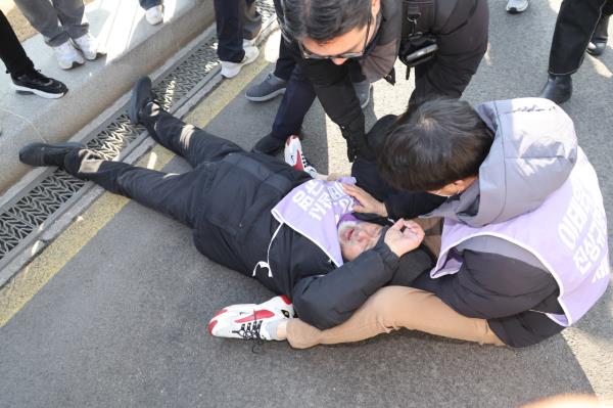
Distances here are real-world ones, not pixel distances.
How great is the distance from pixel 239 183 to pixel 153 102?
123 cm

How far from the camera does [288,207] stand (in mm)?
2441

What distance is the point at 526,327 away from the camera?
2.06 metres

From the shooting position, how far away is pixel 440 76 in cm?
242

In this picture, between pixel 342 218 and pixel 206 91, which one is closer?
pixel 342 218

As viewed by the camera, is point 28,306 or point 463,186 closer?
point 463,186

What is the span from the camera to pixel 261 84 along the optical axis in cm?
362

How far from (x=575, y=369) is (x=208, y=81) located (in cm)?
301

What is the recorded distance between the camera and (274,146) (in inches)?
127

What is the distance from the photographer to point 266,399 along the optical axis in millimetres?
2229

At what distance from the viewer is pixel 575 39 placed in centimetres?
313

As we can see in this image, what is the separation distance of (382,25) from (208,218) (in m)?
1.26

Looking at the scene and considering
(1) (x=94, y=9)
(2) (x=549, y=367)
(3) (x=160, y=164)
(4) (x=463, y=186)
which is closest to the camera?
(4) (x=463, y=186)

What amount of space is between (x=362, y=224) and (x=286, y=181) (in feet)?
1.56

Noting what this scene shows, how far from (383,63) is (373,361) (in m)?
1.33

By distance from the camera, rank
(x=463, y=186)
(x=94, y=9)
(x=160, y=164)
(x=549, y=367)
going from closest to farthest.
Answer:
(x=463, y=186) < (x=549, y=367) < (x=160, y=164) < (x=94, y=9)

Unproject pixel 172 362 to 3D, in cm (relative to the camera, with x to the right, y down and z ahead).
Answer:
(-64, 75, 236)

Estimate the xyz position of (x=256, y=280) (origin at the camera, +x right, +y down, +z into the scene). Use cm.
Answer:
(-26, 41, 265)

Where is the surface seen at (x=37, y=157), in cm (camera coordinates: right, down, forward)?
(-165, -28, 306)

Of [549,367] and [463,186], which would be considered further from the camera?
[549,367]

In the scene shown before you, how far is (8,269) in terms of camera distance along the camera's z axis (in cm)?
275

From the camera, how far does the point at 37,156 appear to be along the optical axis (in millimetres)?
3061

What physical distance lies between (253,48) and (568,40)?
2235 millimetres
